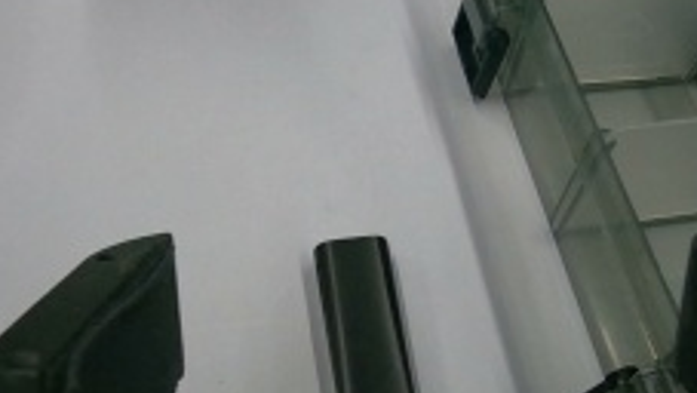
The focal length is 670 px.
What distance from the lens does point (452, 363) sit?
155 mm

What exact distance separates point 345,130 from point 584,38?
0.071 m

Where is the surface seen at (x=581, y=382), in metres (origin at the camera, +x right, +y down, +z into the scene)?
(0.055, 0.044, 0.154)

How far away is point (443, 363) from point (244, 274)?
0.054m

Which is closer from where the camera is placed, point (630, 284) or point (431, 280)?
point (630, 284)

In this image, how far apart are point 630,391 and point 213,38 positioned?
6.15 inches

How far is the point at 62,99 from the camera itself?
197 mm

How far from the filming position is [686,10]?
0.181 meters

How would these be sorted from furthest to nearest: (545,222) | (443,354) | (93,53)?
(93,53)
(545,222)
(443,354)

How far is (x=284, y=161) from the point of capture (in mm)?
187

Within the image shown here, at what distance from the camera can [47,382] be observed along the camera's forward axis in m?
0.061

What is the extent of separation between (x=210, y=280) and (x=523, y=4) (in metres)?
0.105

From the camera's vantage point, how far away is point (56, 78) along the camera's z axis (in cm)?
20.1

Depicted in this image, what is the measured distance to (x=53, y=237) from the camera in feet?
0.562

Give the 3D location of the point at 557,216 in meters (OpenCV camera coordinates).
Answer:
(0.054, 0.005, 0.169)

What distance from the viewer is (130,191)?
0.180 metres

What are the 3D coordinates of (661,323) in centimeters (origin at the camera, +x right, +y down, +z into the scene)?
(5.9, 2.4, 12.2)

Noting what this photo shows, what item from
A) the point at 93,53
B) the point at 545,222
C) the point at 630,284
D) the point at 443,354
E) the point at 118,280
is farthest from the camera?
the point at 93,53

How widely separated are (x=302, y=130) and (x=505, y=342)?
8.2 centimetres

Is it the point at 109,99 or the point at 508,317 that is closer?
the point at 508,317

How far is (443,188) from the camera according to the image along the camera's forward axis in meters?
0.183

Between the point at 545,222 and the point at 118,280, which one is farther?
the point at 545,222

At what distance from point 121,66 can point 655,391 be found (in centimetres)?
16.9
